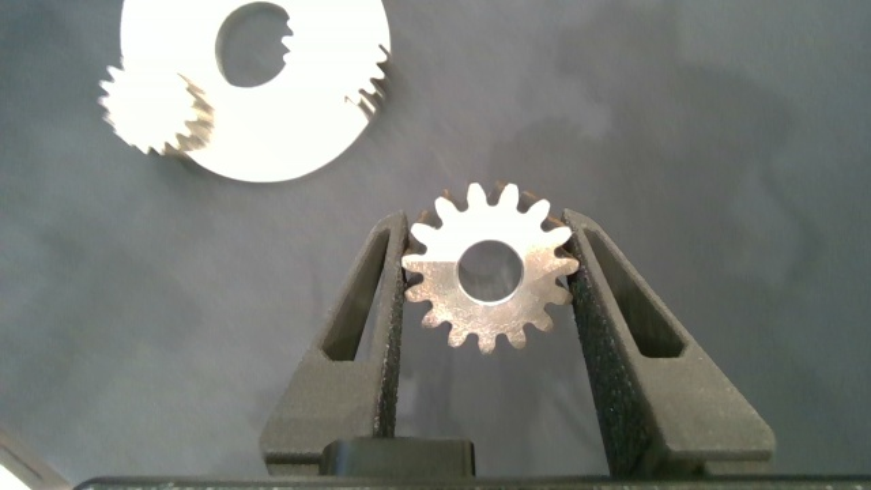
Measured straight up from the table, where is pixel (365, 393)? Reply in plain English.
Pixel (365, 393) is 17.2cm above the table.
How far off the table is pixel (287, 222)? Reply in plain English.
Relative to the table, the height of pixel (287, 222) is 0.0cm.
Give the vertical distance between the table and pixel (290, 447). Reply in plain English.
Relative to the table, the height of pixel (290, 447) is 18.0cm.
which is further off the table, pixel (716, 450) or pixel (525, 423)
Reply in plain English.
The one that's higher is pixel (716, 450).
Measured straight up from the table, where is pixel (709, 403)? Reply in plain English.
Pixel (709, 403) is 17.2cm above the table.
